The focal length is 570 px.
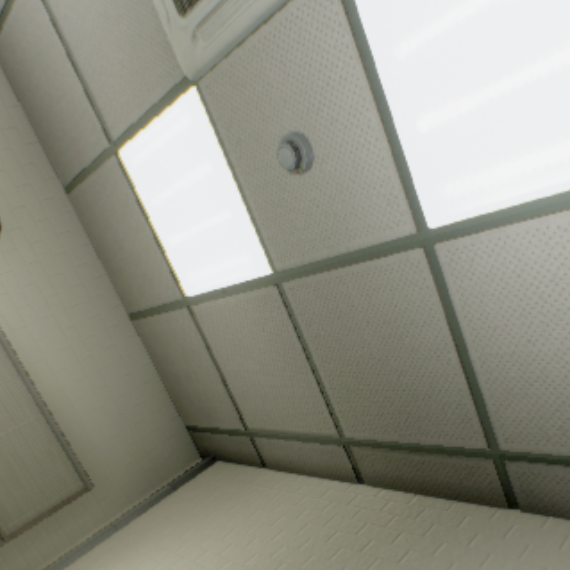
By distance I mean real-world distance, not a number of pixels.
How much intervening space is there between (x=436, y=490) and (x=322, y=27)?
210cm

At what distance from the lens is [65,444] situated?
411 cm

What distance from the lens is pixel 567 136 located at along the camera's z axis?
1.76 m

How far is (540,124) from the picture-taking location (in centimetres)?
181

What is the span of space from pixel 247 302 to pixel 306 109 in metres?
1.21

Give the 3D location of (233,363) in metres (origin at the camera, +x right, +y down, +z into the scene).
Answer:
(-0.33, 0.54, 3.73)

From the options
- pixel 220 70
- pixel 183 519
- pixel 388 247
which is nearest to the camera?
pixel 388 247

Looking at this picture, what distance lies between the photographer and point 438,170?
2.12 metres

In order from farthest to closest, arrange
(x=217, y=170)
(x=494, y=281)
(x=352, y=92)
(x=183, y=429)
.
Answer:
(x=183, y=429), (x=217, y=170), (x=352, y=92), (x=494, y=281)

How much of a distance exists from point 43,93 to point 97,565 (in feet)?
10.1

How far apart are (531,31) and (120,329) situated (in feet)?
11.9

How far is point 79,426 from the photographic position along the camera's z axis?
14.0ft

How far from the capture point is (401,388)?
8.72 feet

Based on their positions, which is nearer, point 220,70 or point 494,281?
point 494,281

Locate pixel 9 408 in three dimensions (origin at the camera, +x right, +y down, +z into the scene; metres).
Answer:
(-1.86, 0.87, 3.97)

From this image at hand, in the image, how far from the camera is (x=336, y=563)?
8.37ft

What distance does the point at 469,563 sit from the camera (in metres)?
2.18

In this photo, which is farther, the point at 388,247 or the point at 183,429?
the point at 183,429

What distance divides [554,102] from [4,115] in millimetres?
3835

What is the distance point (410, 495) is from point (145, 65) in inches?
102

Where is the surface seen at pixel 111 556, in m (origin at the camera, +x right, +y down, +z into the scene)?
(-1.14, 1.81, 3.61)

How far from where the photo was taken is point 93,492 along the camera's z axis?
4226 millimetres

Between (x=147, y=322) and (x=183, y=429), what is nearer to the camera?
(x=147, y=322)
